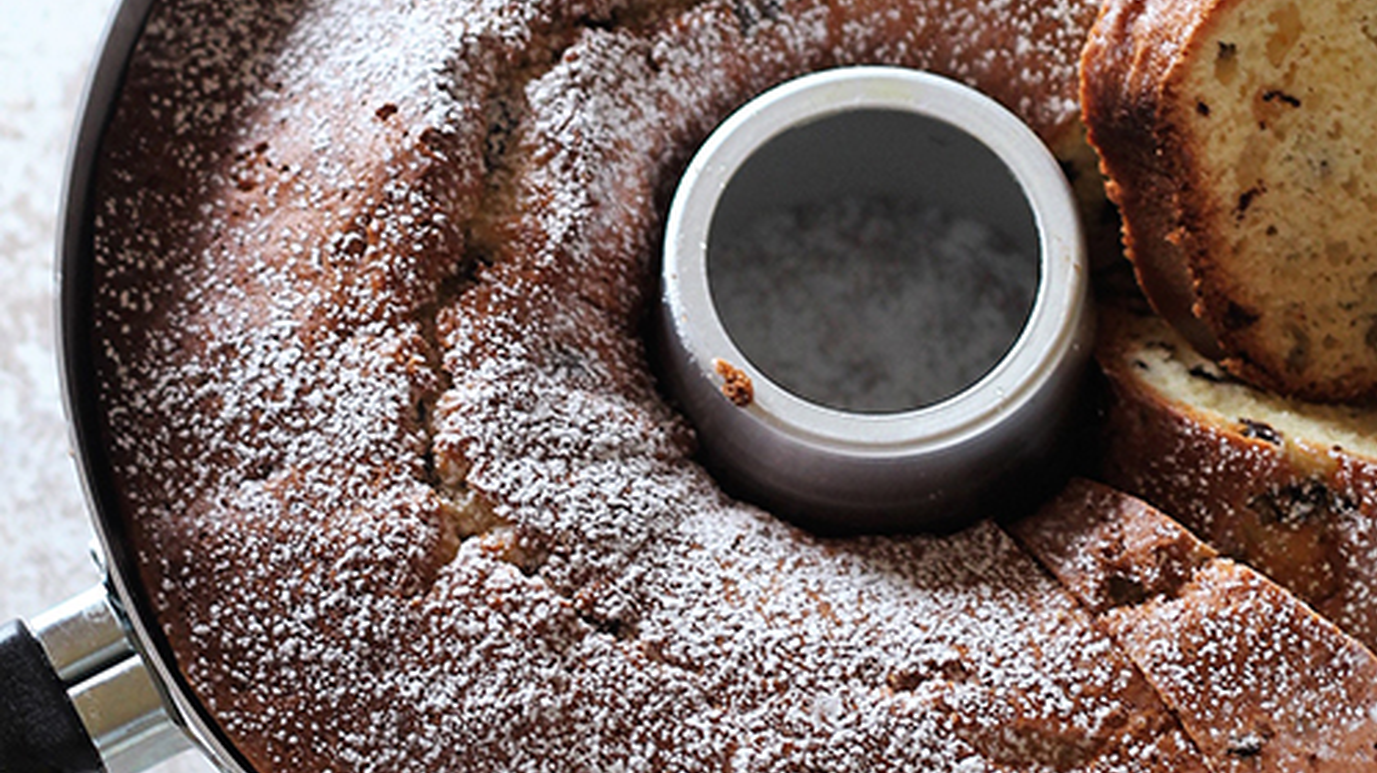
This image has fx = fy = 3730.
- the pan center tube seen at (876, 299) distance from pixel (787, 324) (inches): 0.6
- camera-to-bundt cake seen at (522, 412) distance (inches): 22.5
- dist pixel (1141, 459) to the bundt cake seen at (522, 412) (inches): 3.8
